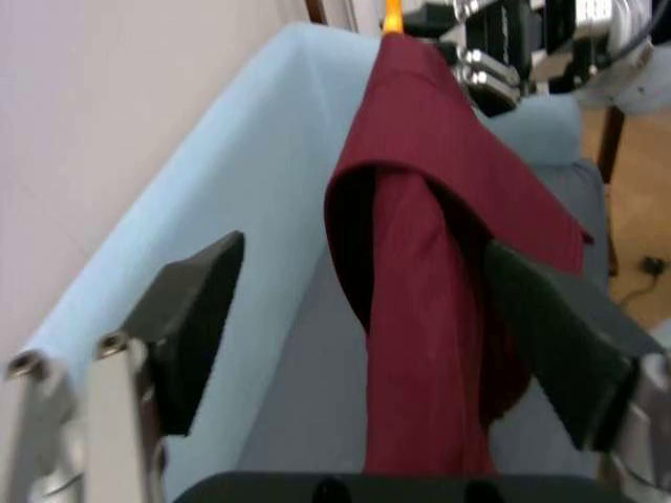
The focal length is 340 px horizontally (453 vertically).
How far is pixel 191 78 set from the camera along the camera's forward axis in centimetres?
72.5

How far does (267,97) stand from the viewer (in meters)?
0.76

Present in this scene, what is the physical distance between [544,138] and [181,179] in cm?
76.7

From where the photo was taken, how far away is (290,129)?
822 mm

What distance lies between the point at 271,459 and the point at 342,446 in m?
0.14

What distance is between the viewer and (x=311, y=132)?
2.931 feet

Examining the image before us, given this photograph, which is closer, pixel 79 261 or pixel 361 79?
pixel 79 261

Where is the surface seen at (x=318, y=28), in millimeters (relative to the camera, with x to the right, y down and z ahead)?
(-36, -435, 866)

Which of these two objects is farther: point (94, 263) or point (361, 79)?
point (361, 79)

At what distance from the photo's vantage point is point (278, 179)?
0.79m

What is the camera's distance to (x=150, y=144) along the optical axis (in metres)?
0.65

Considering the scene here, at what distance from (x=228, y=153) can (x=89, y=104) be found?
0.23 meters

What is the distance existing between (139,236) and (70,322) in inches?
5.23

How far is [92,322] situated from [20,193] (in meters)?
0.17

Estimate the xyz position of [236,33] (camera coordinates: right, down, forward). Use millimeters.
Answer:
(-232, -403, 817)

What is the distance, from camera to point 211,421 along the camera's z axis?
25.16 inches

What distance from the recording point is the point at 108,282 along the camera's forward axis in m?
0.51

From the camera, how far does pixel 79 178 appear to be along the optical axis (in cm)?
53.9

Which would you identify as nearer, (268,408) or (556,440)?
(556,440)

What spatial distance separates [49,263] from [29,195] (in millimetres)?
78

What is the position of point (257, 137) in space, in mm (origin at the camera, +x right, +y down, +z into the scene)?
(-162, -190, 735)
